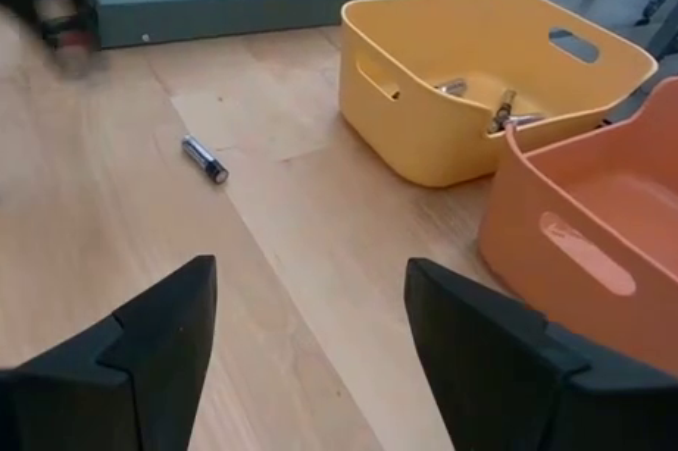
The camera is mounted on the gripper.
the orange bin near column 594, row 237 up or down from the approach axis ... down
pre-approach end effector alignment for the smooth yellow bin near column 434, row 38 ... right: 12.7 cm, up: 3.3 cm
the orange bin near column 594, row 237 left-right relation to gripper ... right
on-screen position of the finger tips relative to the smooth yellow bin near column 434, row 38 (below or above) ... below
